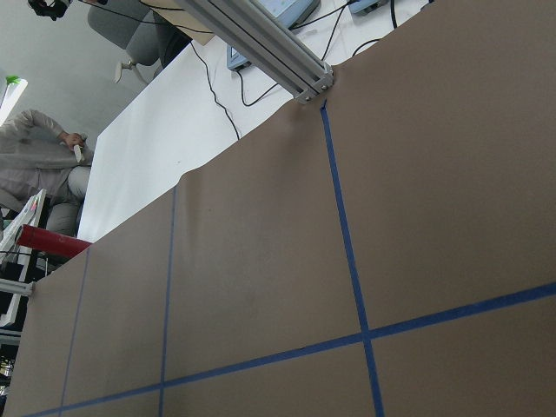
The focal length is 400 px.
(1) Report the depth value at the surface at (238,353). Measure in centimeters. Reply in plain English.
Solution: From where the picture was taken, the surface at (238,353) is about 57.3 cm away.
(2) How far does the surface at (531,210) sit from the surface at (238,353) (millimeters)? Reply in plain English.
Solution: Straight-line distance, the surface at (238,353) to the surface at (531,210): 409 mm.
